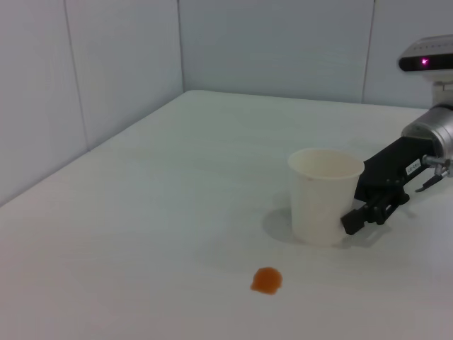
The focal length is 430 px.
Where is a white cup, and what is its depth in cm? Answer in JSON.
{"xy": [322, 195], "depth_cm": 38.5}
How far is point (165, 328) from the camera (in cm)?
33.4
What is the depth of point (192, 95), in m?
0.931
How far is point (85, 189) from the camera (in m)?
0.537
